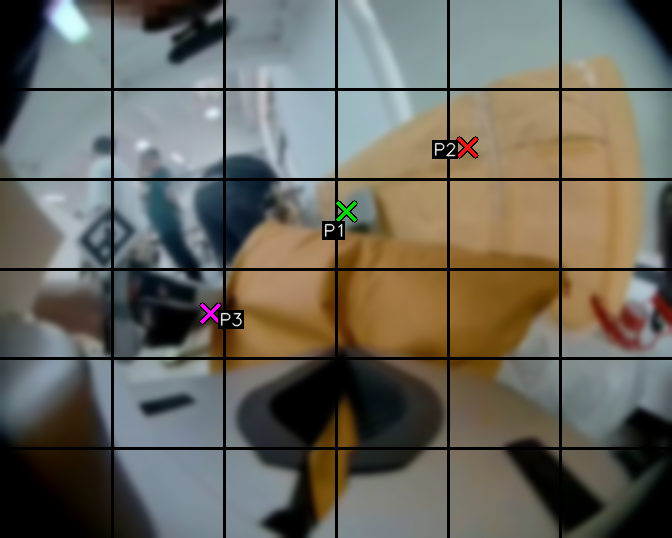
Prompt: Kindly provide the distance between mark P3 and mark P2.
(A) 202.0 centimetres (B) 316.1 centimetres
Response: A

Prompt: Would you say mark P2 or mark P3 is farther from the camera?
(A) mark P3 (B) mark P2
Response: A

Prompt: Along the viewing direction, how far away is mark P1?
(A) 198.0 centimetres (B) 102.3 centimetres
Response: B

